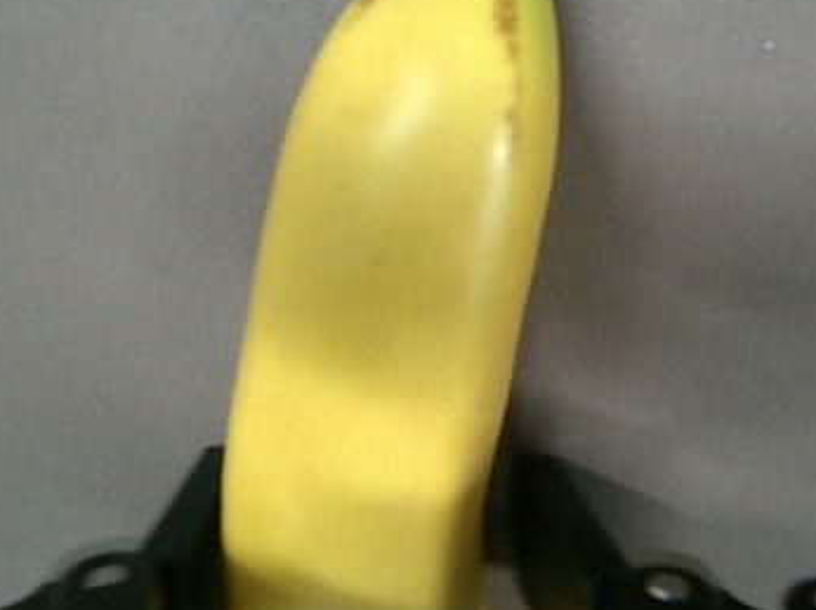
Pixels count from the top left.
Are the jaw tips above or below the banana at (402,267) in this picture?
below

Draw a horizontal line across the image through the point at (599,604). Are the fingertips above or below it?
above

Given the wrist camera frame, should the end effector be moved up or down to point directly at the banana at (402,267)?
up

